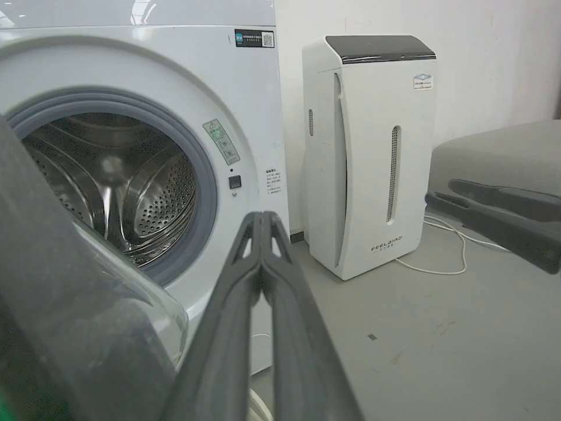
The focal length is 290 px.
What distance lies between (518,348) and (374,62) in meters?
0.812

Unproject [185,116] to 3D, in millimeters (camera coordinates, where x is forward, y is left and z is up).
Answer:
(433, 149, 147)

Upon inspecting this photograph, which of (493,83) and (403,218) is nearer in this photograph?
(403,218)

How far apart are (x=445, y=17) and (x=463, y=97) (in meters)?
0.394

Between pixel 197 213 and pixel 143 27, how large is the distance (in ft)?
0.959

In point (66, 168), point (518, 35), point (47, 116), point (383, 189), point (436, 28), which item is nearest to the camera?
point (47, 116)

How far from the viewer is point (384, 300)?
0.903 meters

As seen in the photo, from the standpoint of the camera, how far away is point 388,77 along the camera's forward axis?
77.6cm

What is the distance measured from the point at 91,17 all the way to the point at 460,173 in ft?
4.299

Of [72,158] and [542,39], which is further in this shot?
[542,39]

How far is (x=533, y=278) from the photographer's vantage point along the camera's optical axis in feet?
3.115

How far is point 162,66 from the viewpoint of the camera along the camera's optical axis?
39.4cm

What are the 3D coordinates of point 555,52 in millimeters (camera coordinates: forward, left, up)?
(1643, -1645, 941)

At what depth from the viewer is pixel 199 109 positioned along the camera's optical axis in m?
0.439

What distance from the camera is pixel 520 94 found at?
1614 millimetres

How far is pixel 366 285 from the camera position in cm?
97.6

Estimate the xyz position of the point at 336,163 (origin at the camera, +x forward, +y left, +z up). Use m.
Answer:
(0.844, -0.163, 0.138)

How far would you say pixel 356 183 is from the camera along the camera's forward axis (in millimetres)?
841

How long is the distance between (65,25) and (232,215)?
36.0cm

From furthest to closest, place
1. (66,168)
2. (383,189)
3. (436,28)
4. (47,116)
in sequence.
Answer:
(436,28) > (383,189) > (66,168) > (47,116)

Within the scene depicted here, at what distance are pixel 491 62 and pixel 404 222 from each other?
110.6cm

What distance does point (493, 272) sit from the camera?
3.246ft
